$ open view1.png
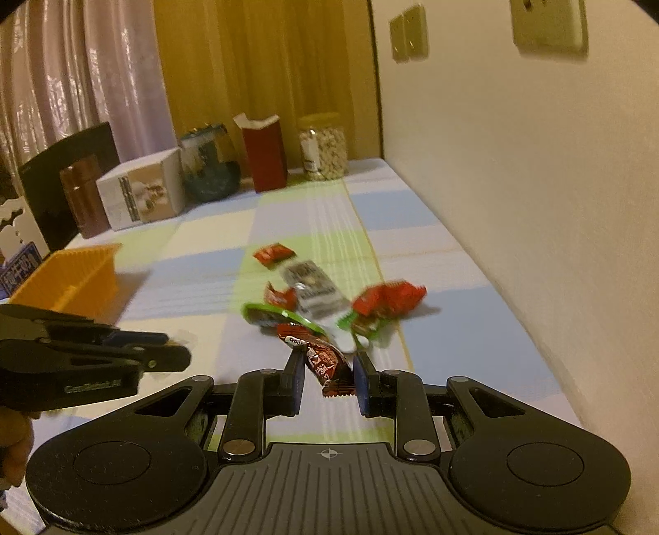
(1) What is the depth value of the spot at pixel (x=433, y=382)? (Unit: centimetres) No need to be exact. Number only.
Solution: 23
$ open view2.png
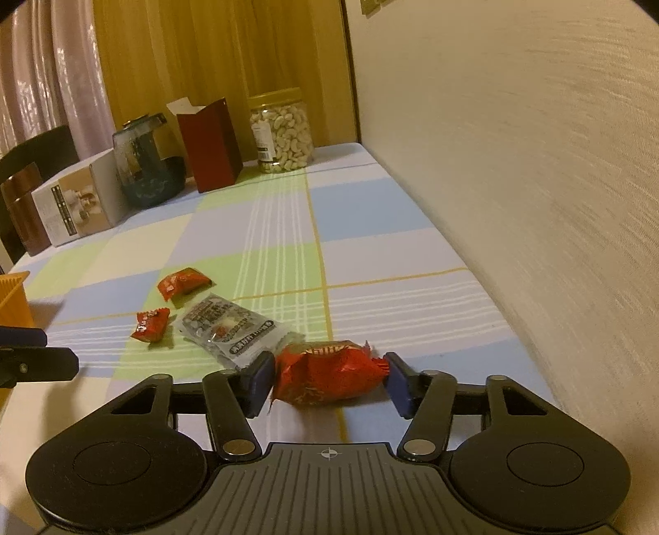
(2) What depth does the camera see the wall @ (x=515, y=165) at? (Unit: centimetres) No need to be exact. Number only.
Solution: 15
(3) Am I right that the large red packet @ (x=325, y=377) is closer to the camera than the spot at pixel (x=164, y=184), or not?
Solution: Yes
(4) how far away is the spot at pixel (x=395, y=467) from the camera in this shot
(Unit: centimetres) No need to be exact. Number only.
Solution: 5
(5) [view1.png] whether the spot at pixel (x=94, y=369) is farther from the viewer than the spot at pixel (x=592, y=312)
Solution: No
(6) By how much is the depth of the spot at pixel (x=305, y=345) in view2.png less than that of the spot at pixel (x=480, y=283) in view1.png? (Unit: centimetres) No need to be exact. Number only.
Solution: 17
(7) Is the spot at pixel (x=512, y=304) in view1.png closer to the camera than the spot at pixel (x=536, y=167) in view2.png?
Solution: No
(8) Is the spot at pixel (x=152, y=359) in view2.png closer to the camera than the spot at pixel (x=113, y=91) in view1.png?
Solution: Yes
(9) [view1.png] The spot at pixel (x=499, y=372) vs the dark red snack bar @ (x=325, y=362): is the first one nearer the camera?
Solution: No
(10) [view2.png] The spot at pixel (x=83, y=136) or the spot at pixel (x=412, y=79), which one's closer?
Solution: spot at pixel (x=412, y=79)
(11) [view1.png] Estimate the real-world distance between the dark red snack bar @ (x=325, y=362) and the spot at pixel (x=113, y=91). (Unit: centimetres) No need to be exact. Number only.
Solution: 189
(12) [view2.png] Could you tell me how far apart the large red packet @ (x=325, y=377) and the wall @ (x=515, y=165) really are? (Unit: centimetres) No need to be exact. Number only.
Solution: 16
